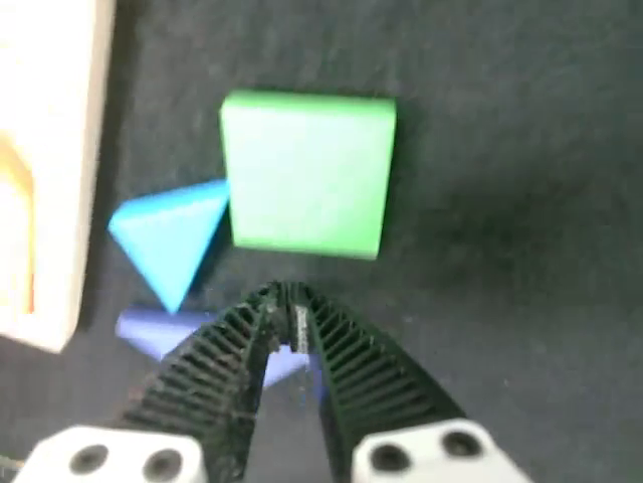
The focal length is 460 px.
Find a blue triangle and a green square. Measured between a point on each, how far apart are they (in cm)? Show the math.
Blue triangle: pixel (173, 238), depth ≈ 12.1 cm
Green square: pixel (306, 171), depth ≈ 10.0 cm
Difference in the image plane ≈ 3.9 cm
Depth difference = 12.1 − 10.0 = 2.1 cm
Distance = √(difference in the image plane² + depth difference²) = √(3.9² + 2.1²) = 4.4 cm
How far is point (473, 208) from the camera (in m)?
0.113
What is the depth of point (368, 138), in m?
0.094
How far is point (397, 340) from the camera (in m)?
0.140
